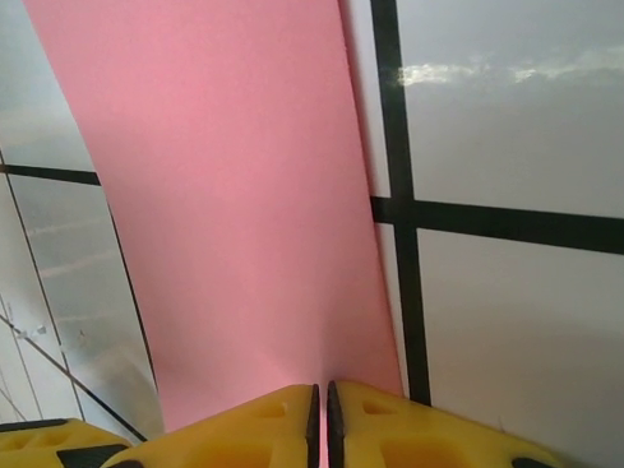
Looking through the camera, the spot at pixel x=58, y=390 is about 10.6 in away.
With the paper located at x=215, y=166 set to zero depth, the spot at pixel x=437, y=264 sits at -1.2 in.
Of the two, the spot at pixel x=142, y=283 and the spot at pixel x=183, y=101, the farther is the spot at pixel x=142, y=283.
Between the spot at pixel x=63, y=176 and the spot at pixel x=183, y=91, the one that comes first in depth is the spot at pixel x=183, y=91.
